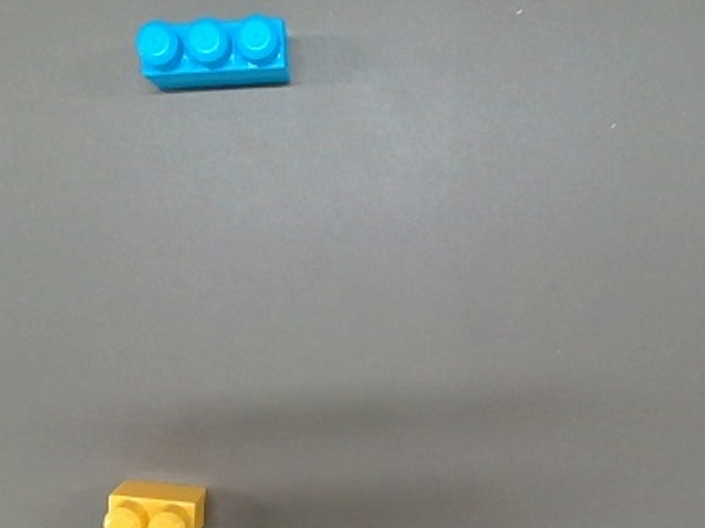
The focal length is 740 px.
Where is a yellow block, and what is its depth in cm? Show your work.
Location: (159, 511)
Opposite edges: (106, 509), (203, 519)
Size in pixels = √((203 − 106)² + (519 − 509)²) = 98 px
Real size ≈ 6.7 cm
Distance from the camera = focal length × real size ÷ size in pixels = 740 × 6.7 ÷ 98 = 50.6 cm
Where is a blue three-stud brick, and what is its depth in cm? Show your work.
Location: (204, 54)
Opposite edges: (140, 57), (287, 48)
Size in pixels = √((287 − 140)² + (57 − 48)²) = 147 px
Real size ≈ 9.2 cm
Distance from the camera = focal length × real size ÷ size in pixels = 740 × 9.2 ÷ 147 = 46.3 cm
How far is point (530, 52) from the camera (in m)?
0.50
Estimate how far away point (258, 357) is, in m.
0.54
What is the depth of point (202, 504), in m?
0.54
